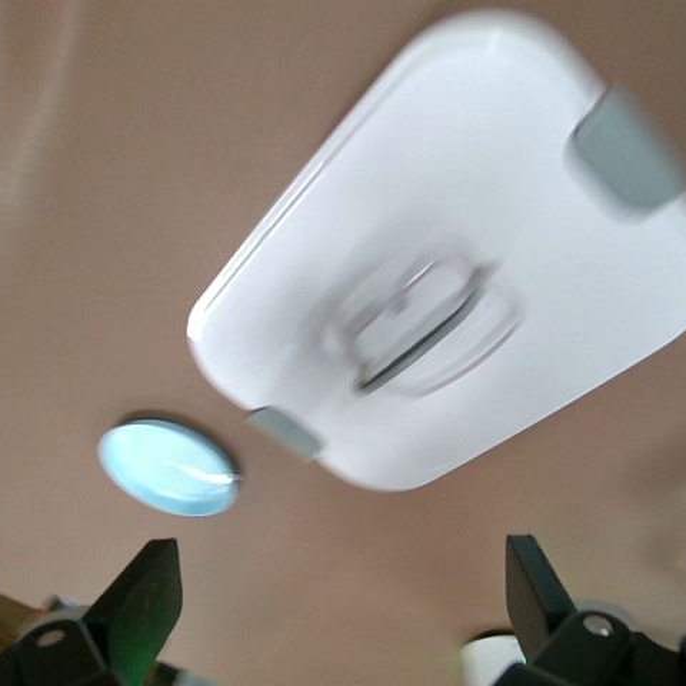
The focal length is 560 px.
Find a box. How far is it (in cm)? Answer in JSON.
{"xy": [520, 200], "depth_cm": 30.6}
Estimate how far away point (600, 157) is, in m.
0.283
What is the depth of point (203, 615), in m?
1.004
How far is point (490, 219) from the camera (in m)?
0.317
